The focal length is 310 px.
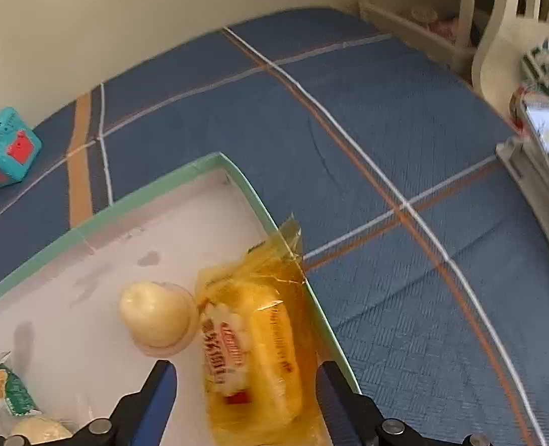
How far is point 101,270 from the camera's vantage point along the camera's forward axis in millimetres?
201

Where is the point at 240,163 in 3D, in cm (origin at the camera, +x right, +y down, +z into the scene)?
(-2.6, -4.6, 23.6)

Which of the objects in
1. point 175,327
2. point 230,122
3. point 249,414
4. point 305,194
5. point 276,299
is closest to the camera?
point 249,414

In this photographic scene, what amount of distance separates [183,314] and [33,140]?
1.149ft

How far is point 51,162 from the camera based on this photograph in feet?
0.96

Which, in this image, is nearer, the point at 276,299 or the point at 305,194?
the point at 276,299

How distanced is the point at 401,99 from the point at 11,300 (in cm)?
40.3

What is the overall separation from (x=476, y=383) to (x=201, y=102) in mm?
323

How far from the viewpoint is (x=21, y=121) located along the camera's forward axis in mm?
285

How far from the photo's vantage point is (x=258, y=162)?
0.23 m

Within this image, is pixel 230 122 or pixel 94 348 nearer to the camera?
pixel 94 348

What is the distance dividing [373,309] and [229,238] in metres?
0.10

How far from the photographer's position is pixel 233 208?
21.3 centimetres

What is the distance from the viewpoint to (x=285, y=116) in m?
0.26

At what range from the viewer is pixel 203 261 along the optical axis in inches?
7.67

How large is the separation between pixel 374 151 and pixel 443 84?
0.511 ft

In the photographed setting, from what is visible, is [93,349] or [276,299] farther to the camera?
[93,349]

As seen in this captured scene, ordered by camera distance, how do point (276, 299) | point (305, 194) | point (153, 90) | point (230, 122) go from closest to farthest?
point (276, 299), point (305, 194), point (230, 122), point (153, 90)

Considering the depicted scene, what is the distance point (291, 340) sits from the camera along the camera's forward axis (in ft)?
0.41

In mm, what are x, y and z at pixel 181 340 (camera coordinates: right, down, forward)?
(-54, 67, 164)

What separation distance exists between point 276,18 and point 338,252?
0.40m

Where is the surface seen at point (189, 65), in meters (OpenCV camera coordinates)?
(-0.099, -0.204, 0.345)

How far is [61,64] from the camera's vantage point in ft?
1.06
